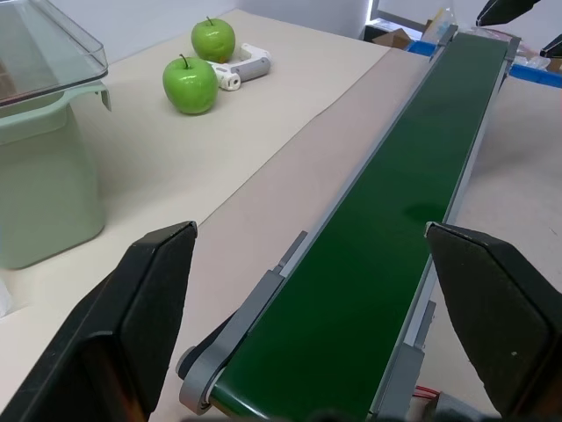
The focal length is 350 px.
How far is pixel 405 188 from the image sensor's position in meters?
0.294

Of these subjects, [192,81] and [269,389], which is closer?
[269,389]

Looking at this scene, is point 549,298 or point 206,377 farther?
point 206,377

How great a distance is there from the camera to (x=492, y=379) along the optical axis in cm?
7.2

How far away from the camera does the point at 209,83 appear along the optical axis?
442 mm

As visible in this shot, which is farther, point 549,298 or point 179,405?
point 179,405

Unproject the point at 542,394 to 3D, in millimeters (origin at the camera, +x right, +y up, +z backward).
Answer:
(47, -33, -62)

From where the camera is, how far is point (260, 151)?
0.418 meters

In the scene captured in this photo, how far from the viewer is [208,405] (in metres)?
0.186

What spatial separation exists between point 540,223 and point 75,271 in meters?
0.450

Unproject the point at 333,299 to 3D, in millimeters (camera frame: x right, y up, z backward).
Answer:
(34, -56, -223)

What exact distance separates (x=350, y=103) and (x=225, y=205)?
268 millimetres

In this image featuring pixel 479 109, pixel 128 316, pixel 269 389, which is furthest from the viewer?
pixel 479 109

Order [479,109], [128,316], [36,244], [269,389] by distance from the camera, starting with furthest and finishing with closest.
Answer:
1. [479,109]
2. [36,244]
3. [269,389]
4. [128,316]

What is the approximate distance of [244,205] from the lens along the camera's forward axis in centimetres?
35.6

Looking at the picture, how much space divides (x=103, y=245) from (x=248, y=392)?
20.8 centimetres

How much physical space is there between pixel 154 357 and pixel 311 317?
0.154 meters

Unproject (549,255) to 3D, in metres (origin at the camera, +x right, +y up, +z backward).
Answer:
(0.256, -0.041, -0.324)

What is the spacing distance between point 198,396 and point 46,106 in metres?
0.199

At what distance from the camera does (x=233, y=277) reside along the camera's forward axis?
0.972 feet

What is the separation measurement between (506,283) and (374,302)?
0.520 feet

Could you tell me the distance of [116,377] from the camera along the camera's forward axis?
2.42 inches

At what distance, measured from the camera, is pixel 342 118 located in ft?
1.567
